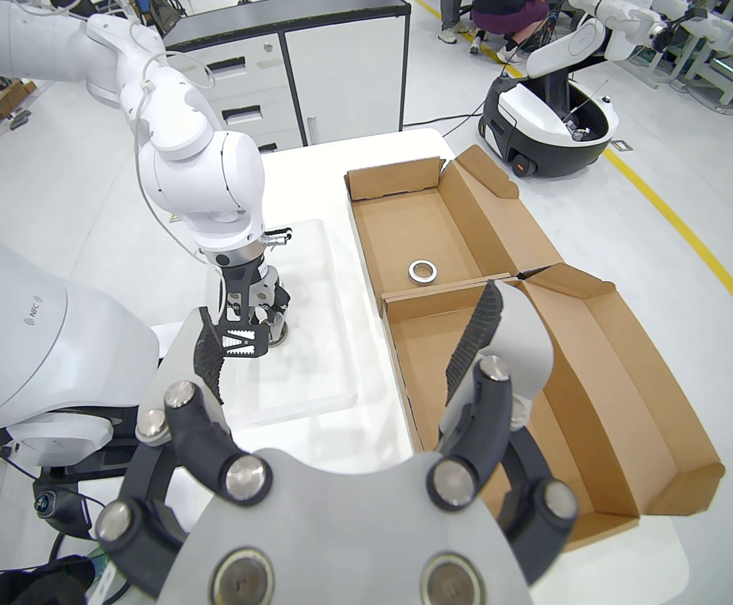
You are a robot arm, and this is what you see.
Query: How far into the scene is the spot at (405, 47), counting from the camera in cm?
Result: Approximately 81.5 centimeters
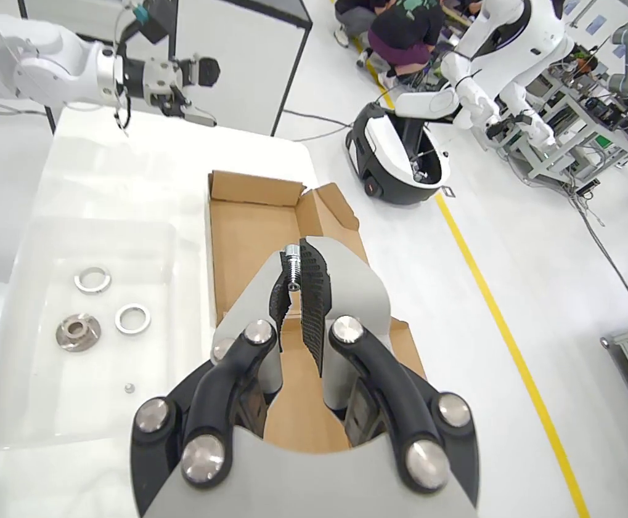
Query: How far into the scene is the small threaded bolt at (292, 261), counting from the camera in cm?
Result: Approximately 12.7 centimeters
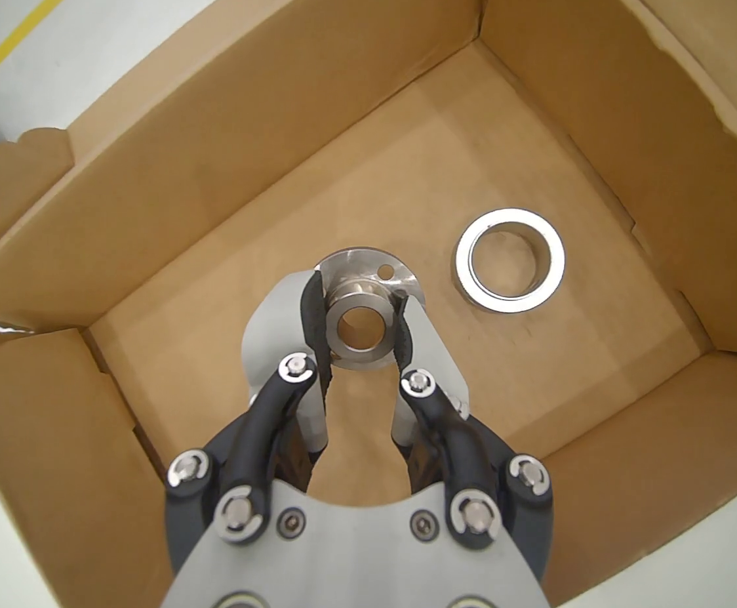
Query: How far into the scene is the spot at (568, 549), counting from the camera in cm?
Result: Approximately 10.8 centimeters
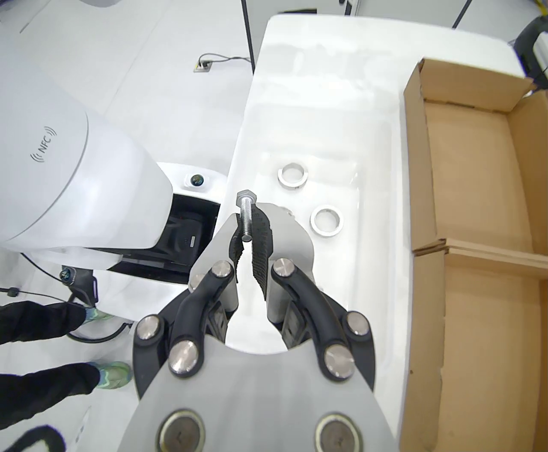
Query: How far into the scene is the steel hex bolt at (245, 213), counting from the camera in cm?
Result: Approximately 12.7 centimeters
